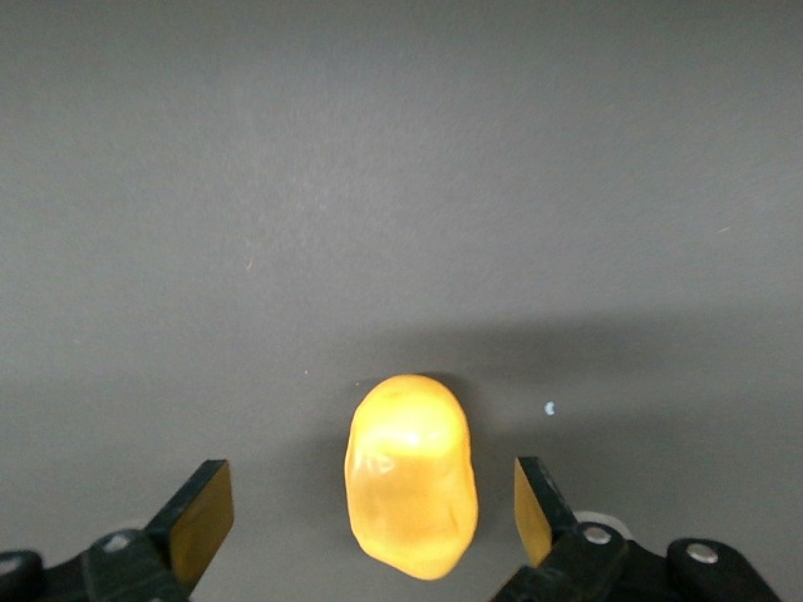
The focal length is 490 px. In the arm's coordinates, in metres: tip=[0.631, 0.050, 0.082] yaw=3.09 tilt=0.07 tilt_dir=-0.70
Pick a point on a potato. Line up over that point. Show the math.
Potato: at (412, 477)
Going straight down, the gripper lands at: (385, 452)
Offset right in the image ~ 0.011 m
Offset up in the image ~ -0.010 m
Image right, in the arm's axes = (cos(yaw), sin(yaw)) = (cos(3.09), sin(3.09)) = (-0.999, 0.052)
Image up, in the arm's axes = (-sin(yaw), cos(yaw)) = (-0.052, -0.999)
Move = offset right * image right + offset up * image up = 0.011 * (-0.999, 0.052) + (-0.010) * (-0.052, -0.999) = (-0.010, 0.011) m
Target = tip + move = (0.631, 0.050) + (-0.010, 0.011) = (0.621, 0.061) m
Length of the move = sqrt((-0.010)**2 + 0.011**2) = 0.015 m
Lined up before the move (within 0.02 m)? 0.015 < 0.02, so yes
